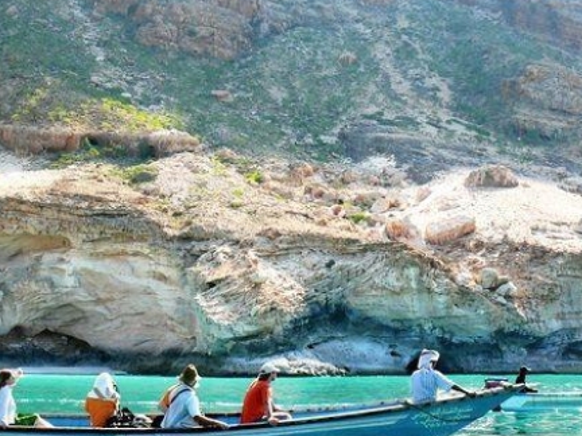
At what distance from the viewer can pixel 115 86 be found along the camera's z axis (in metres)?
61.6

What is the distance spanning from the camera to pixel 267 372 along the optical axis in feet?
45.9

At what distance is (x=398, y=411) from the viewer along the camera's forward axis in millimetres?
14073

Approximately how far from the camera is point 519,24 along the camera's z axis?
8198cm

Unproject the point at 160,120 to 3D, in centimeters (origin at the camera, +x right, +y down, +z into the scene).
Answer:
(-831, -626, 5858)

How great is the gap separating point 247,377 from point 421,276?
941 cm

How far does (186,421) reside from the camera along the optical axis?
538 inches

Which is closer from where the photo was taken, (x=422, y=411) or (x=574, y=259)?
(x=422, y=411)

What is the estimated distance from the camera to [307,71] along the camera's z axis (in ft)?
231

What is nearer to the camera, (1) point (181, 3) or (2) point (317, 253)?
(2) point (317, 253)

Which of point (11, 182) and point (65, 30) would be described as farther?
point (65, 30)

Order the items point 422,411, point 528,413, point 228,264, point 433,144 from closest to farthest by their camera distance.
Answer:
point 422,411, point 528,413, point 228,264, point 433,144

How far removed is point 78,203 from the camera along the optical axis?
1695 inches

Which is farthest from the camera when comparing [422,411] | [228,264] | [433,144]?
[433,144]

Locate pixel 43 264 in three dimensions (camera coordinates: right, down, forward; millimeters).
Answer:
(-11671, 2196, 42682)

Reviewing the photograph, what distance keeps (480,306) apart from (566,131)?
2823 centimetres

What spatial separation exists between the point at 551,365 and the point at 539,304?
328 cm

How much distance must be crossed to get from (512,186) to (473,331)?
48.5 feet

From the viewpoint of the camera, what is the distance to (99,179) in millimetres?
48802

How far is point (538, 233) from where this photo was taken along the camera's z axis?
50.0 m

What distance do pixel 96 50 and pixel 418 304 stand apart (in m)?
33.8

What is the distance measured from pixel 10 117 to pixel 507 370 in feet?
107

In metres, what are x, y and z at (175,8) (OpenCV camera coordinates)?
(-8.91, -16.21, 71.02)
